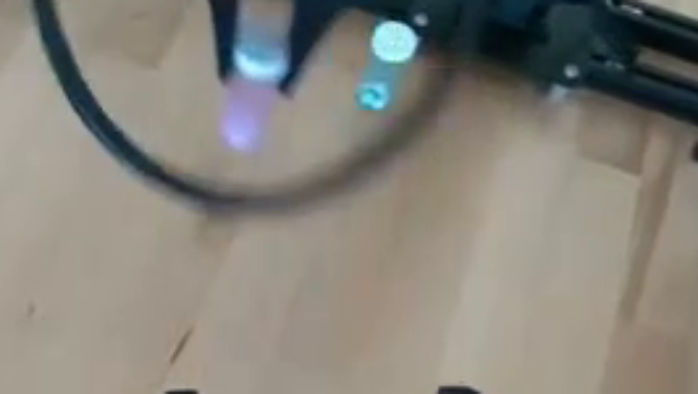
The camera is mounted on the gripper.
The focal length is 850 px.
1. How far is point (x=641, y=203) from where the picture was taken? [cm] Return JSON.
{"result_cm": 58.8}
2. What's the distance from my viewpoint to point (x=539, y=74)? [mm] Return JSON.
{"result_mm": 607}
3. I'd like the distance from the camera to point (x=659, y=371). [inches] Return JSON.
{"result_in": 20.8}
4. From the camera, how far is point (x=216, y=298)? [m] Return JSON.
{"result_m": 0.501}
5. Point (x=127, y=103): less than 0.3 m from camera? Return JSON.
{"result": false}
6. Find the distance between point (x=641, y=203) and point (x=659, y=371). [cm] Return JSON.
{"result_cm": 11.7}
